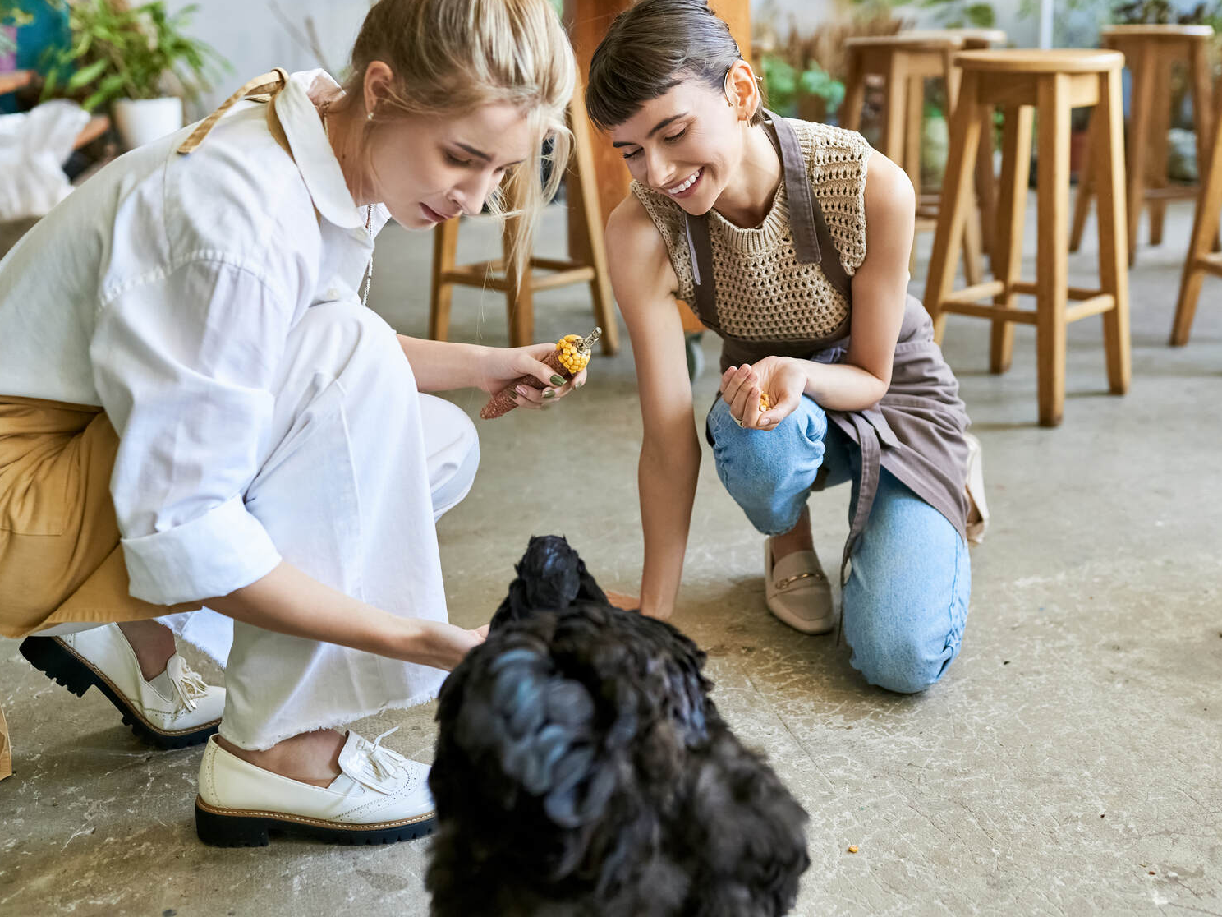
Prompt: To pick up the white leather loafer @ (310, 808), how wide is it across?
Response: 0.4 feet

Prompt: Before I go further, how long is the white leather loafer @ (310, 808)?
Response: 0.8 feet

